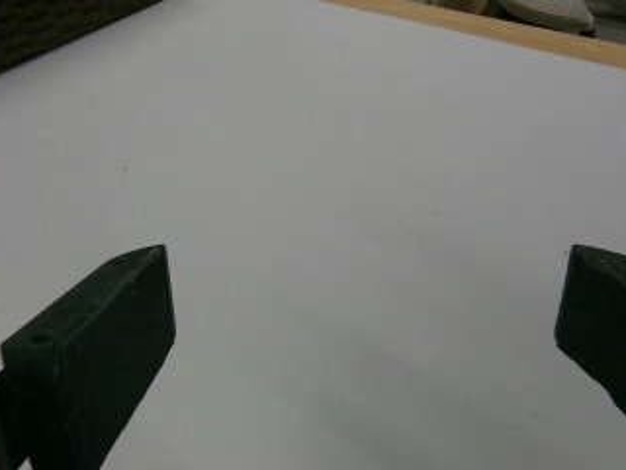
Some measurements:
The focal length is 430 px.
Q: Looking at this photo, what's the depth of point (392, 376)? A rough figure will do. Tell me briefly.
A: Looks like 17 cm.
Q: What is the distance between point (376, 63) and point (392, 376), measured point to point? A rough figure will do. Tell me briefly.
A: Roughly 27 cm in a straight line.
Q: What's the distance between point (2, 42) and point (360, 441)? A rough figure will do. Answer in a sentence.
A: They're about 44 cm apart.
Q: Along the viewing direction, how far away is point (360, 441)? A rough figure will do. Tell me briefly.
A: Roughly 16 cm.
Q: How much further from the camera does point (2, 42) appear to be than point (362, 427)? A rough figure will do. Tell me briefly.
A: 21 cm.
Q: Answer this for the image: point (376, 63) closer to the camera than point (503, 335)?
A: No.
